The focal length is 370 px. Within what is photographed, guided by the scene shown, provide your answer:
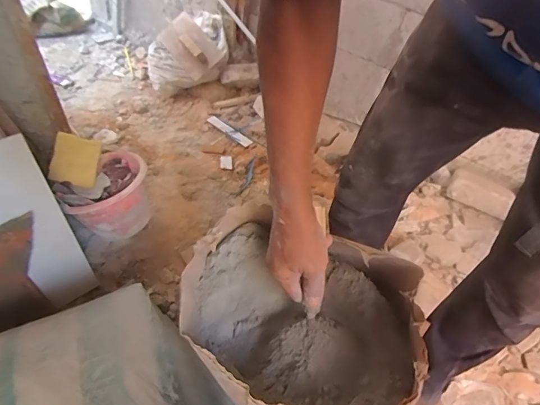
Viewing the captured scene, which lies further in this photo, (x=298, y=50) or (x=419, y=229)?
(x=419, y=229)

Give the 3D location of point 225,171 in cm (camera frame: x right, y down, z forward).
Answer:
(-15.5, -10.8, 128.5)

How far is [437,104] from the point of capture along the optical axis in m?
0.515

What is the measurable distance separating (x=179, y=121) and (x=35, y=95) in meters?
0.584

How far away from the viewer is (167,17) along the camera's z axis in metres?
1.570

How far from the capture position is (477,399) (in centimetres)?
83.9

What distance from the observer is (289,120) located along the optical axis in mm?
391

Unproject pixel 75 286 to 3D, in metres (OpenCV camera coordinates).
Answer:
(-0.449, 0.195, 0.853)

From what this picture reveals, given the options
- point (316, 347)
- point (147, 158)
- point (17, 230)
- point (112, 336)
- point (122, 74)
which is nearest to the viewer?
point (316, 347)

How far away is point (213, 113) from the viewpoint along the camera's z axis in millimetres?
1505

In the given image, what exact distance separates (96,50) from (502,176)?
178.7 cm

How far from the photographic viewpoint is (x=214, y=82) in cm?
154.4

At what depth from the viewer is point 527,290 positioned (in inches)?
21.29

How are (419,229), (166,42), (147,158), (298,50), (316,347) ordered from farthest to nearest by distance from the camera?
(166,42)
(147,158)
(419,229)
(316,347)
(298,50)

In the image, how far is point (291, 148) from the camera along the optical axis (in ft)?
1.316

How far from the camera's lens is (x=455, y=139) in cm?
54.1

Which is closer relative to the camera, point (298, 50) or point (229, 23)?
point (298, 50)

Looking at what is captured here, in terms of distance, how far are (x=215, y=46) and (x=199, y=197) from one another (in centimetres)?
65.0

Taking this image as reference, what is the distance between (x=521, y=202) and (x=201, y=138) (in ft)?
3.590

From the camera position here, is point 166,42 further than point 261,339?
Yes

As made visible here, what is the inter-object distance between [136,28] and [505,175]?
1.679m

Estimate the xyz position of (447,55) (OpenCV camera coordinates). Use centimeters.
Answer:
(22.7, -18.8, 47.3)

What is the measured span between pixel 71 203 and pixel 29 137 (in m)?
0.273
